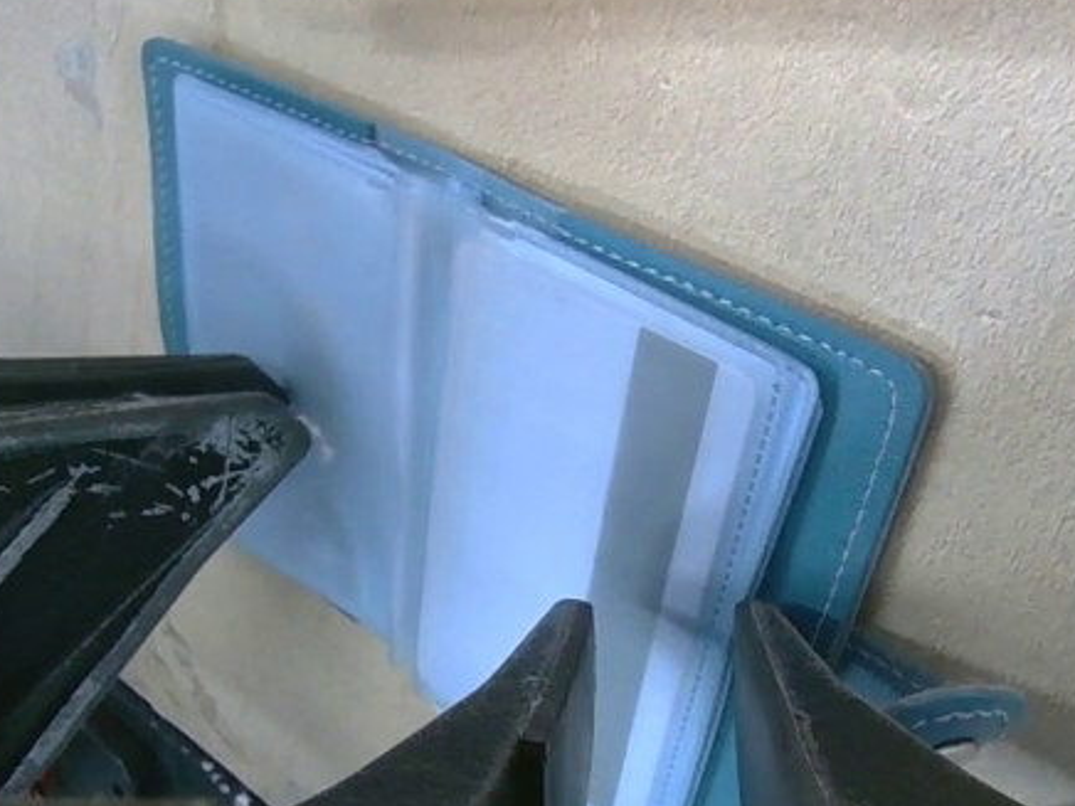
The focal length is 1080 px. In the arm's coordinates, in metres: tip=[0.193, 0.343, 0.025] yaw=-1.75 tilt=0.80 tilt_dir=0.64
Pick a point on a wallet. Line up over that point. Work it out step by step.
Wallet: at (612, 435)
Where the gripper would land: (714, 589)
Error right in the picture ~ -0.018 m
Error up in the picture ~ 0.020 m
Picture right, in the arm's axes = (cos(yaw), sin(yaw)) = (cos(-1.75), sin(-1.75)) = (-0.178, -0.984)
Picture up, in the arm's axes = (-sin(yaw), cos(yaw)) = (0.984, -0.178)
Move = error right * picture right + error up * picture up = -0.018 * (-0.178, -0.984) + 0.020 * (0.984, -0.178) = (0.023, 0.014) m
Goal = tip + move = (0.193, 0.343) + (0.023, 0.014) = (0.216, 0.357) m
Length of the move = sqrt(0.023**2 + 0.014**2) = 0.027 m
Lined up already (within 0.02 m)? 0.027 >= 0.02, so no
